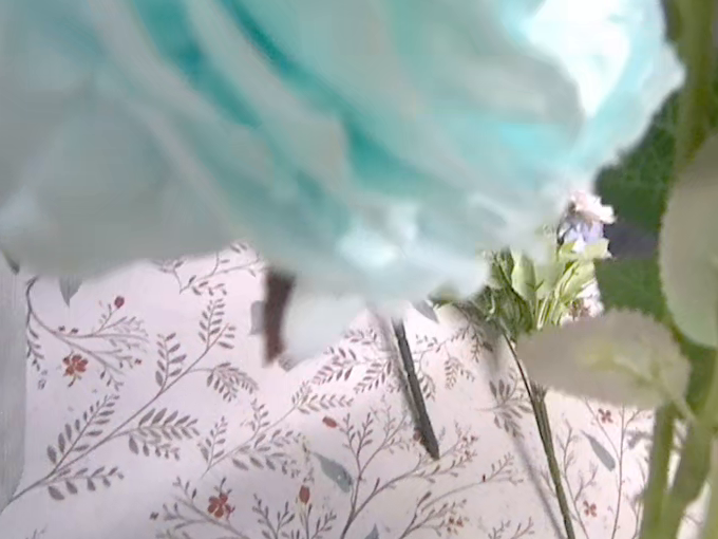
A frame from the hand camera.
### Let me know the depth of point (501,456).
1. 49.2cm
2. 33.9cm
1

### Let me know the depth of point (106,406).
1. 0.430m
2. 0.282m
1

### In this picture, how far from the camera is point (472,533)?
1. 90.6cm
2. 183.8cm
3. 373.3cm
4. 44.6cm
4

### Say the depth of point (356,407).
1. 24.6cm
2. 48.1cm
2

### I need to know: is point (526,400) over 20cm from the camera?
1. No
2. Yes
2

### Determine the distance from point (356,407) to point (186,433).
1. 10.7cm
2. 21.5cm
1

